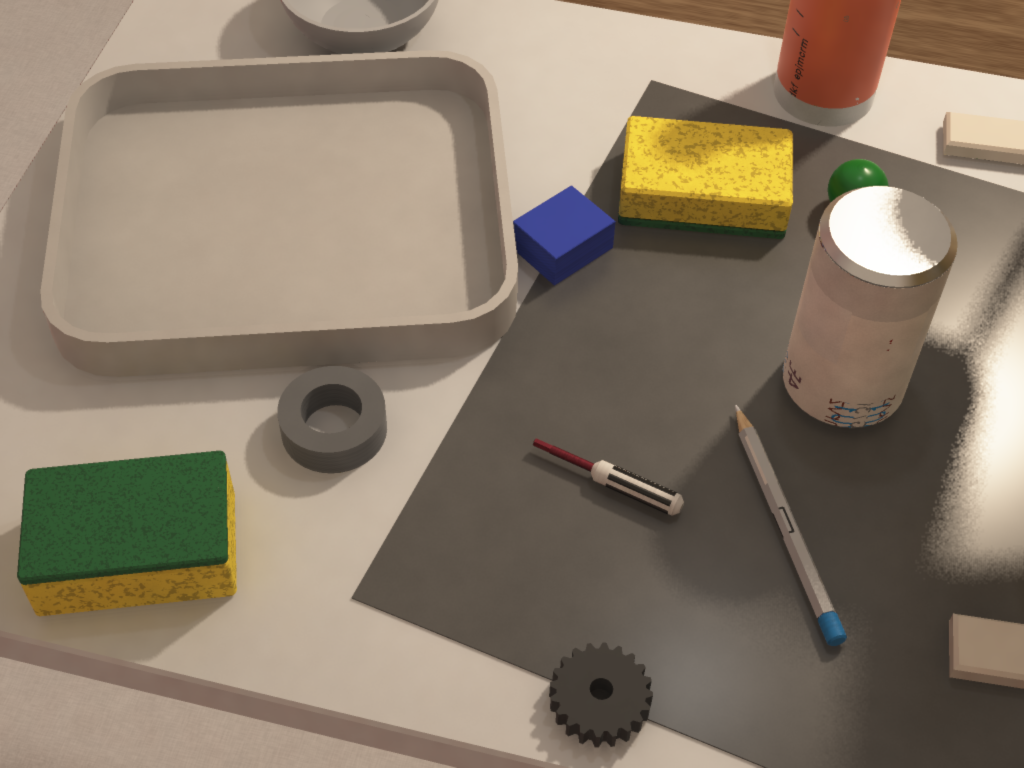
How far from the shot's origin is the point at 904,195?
733 mm

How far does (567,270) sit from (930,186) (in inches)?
9.26

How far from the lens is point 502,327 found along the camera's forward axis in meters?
0.827

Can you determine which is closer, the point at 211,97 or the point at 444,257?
the point at 444,257

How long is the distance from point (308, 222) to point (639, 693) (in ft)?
1.154

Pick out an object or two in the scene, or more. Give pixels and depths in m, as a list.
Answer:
- block (563,234): 0.849 m
- screwdriver (622,481): 0.762 m

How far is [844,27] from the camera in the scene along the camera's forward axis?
87.9 cm

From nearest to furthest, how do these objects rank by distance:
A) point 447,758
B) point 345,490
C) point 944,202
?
1. point 447,758
2. point 345,490
3. point 944,202

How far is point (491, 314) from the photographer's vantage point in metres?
0.808

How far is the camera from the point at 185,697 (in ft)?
2.374

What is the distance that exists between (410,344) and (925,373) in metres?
0.282

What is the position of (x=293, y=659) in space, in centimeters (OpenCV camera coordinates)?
(-10.4, 13.1, 71.3)

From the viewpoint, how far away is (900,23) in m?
1.247

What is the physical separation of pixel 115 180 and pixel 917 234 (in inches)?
18.53

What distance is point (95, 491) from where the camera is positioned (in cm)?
72.5

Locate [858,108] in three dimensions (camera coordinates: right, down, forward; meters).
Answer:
(0.216, -0.172, 0.935)

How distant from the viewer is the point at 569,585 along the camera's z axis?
738 millimetres

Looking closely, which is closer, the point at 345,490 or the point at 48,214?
the point at 345,490
